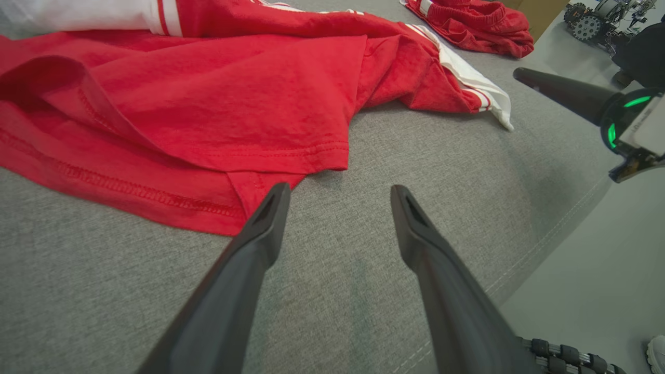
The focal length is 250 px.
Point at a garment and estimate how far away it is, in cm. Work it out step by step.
Pixel: (486, 27)
Edges: (415, 14), (528, 33)
Span in the image = √((528 - 415)² + (33 - 14)²) = 115 px
Actual span ≈ 15.4 cm
Distance from the camera = focal length · actual span / span in the image = 250 · 15.4 / 115 = 33.5 cm
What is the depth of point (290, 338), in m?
0.115
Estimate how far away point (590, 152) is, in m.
0.272
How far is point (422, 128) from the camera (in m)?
0.208
